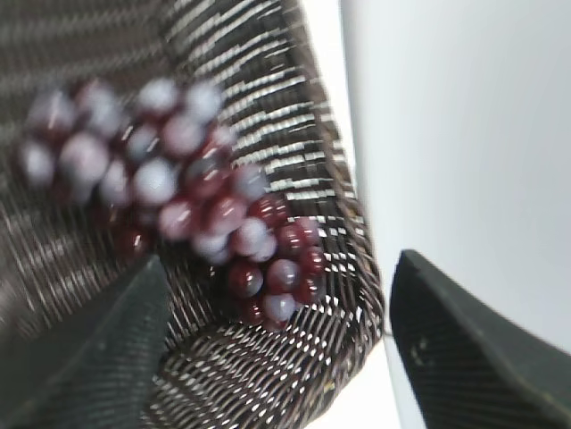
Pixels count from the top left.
- What's the distance to the spot at (37, 376) from the camera position?
- Roughly 6.8 centimeters.
- What's the distance to the spot at (40, 394) from the camera position?
- Roughly 6.3 centimeters.
- What's the distance to the spot at (160, 285) from the camera position?
- Roughly 11.3 centimeters.
- What's the distance to the spot at (387, 95) from the camera position?
- Roughly 43.7 centimeters.
- What's the distance to the spot at (555, 382) from the camera position?
- Roughly 6.4 centimeters.
